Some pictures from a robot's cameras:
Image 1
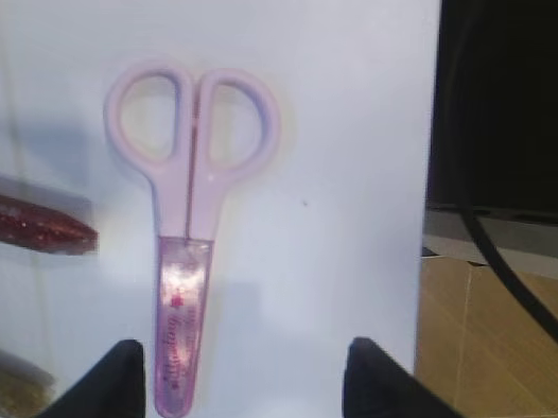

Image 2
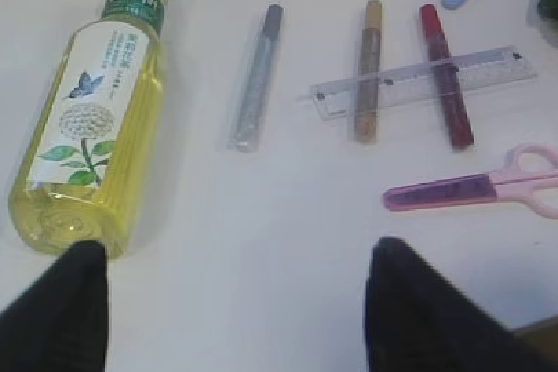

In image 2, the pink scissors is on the right.
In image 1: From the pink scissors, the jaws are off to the right as seen in the photo.
